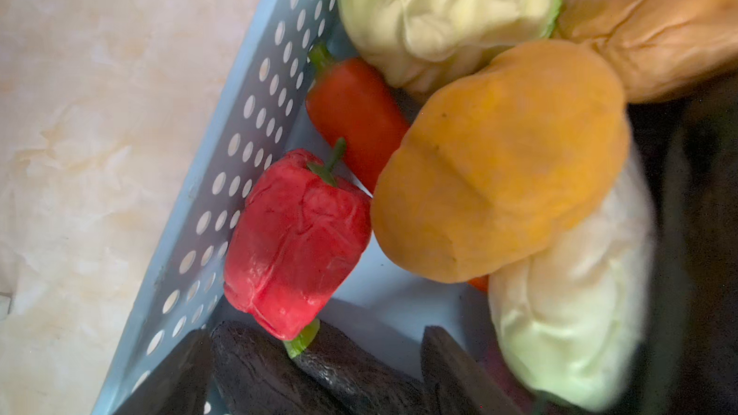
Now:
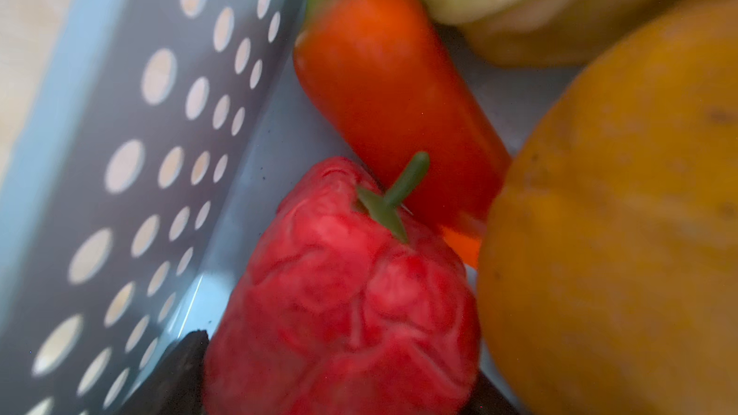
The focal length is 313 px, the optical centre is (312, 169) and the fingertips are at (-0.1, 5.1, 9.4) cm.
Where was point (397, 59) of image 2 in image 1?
[360, 103]
